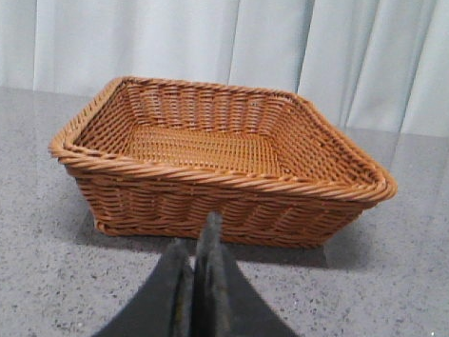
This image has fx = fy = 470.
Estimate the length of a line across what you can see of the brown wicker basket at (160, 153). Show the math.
Real size ~ 23.8 cm
Opposite edges: (50, 151), (387, 173)
Apparent size = sqrt((387 - 50)**2 + (173 - 151)**2) = 338 px
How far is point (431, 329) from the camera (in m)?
0.28
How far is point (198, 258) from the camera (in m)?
0.12
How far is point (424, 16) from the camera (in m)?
0.75
